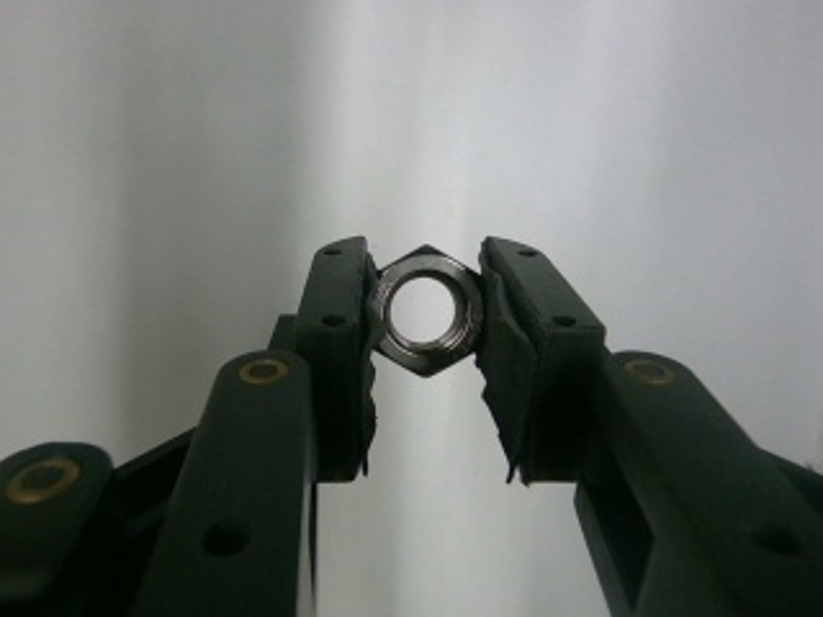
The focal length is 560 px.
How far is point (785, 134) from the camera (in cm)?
16.6
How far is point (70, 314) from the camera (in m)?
0.171
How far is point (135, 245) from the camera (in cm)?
16.9
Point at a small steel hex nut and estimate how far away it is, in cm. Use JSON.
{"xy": [428, 356], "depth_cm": 9.6}
